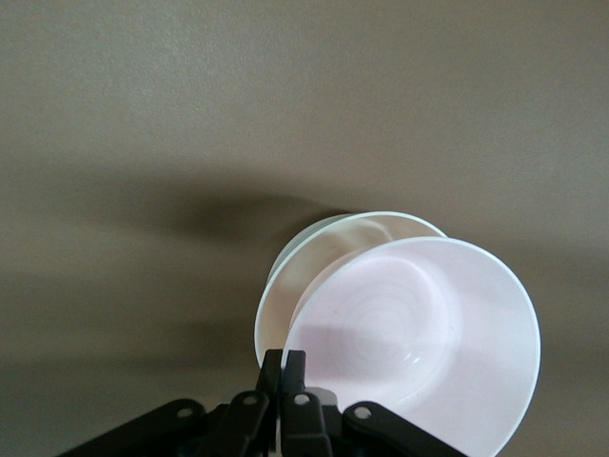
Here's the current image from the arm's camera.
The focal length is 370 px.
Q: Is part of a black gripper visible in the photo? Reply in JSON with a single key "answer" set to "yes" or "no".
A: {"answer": "yes"}
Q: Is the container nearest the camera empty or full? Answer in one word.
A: Empty
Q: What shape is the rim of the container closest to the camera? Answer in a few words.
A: Round, like a circle
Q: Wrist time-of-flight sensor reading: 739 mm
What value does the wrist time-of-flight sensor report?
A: The wrist time-of-flight sensor reports 739 mm.
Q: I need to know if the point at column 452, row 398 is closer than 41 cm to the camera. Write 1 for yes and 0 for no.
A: 1
